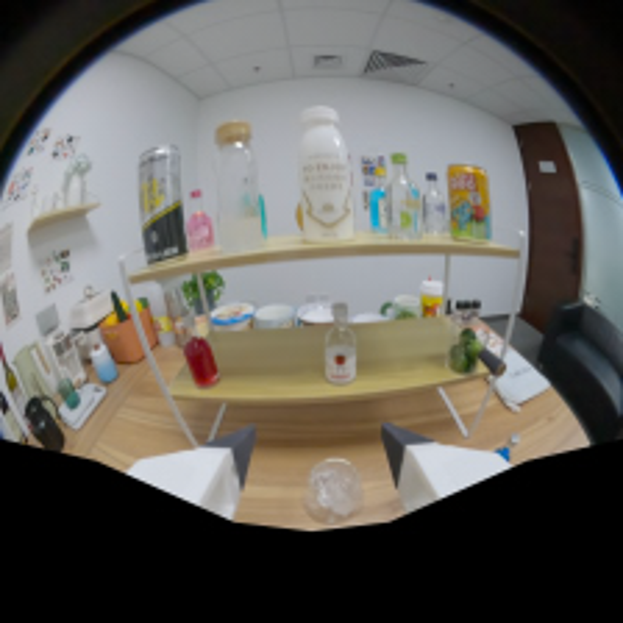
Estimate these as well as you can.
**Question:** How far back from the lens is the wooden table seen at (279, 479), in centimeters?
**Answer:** 31.3 centimeters.

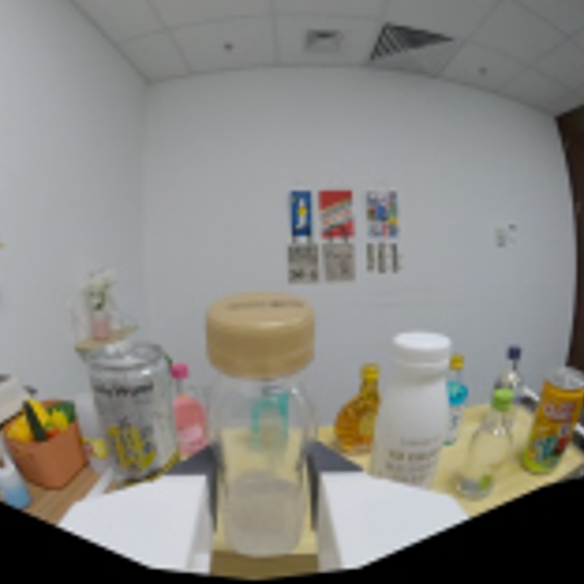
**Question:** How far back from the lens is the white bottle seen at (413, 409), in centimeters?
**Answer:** 18.3 centimeters.

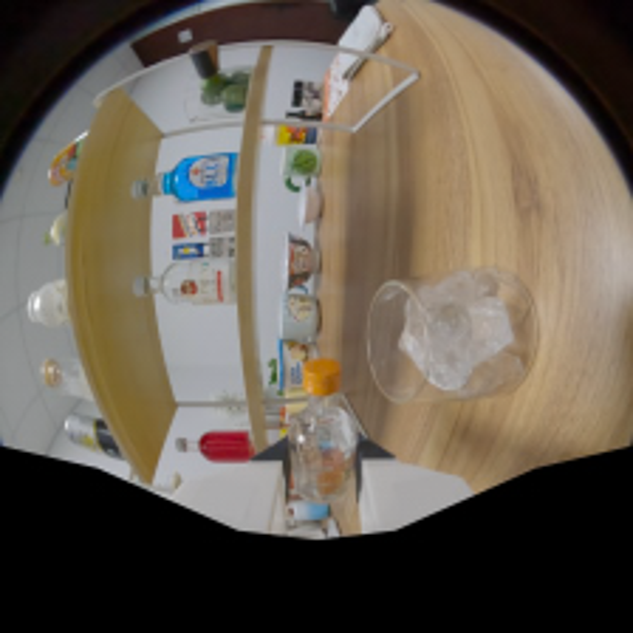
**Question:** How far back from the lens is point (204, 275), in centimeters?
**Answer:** 17.2 centimeters.

